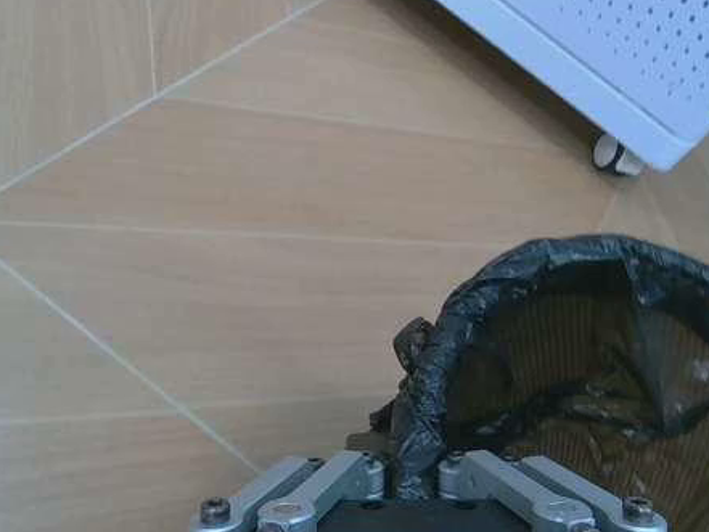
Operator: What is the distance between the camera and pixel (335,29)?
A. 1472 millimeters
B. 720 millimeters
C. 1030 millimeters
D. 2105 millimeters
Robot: B
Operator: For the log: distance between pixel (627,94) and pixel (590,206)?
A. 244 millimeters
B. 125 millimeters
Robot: B
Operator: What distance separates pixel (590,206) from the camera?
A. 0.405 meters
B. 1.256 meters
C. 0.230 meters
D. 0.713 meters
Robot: D
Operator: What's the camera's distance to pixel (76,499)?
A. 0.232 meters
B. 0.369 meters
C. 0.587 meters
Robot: B
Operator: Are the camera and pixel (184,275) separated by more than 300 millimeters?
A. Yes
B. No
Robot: A
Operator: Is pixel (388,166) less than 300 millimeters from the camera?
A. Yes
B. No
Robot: B
